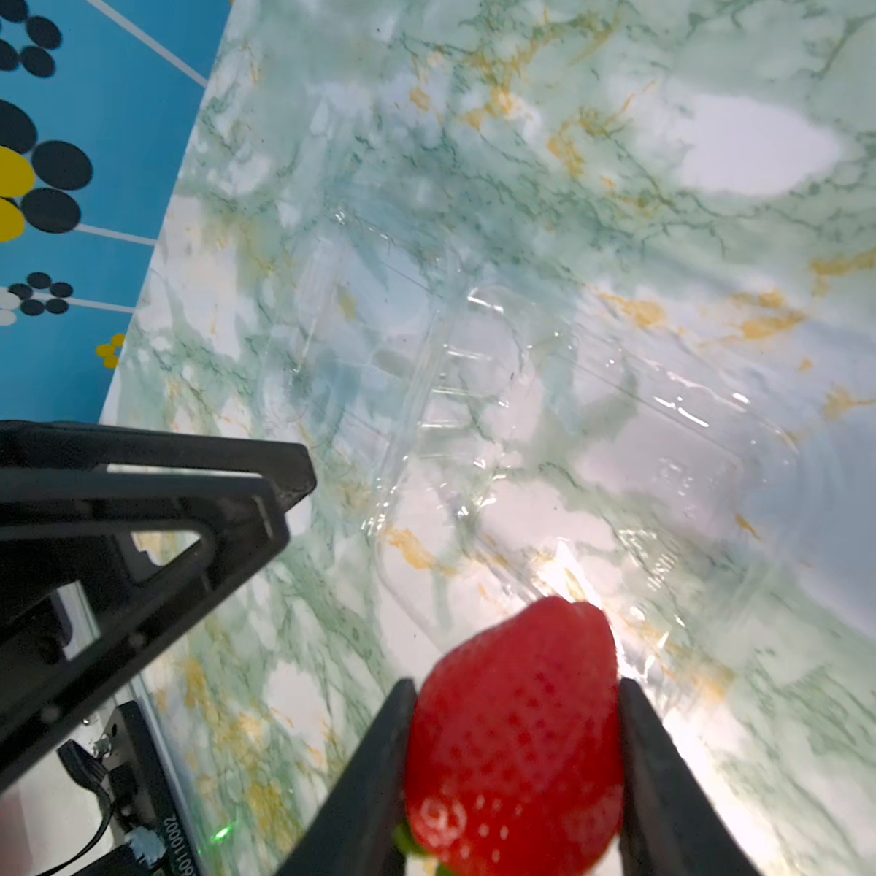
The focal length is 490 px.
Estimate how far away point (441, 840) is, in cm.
6.5
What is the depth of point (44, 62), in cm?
27.0
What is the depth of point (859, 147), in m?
0.114
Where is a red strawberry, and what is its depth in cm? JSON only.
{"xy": [513, 768], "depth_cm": 6.7}
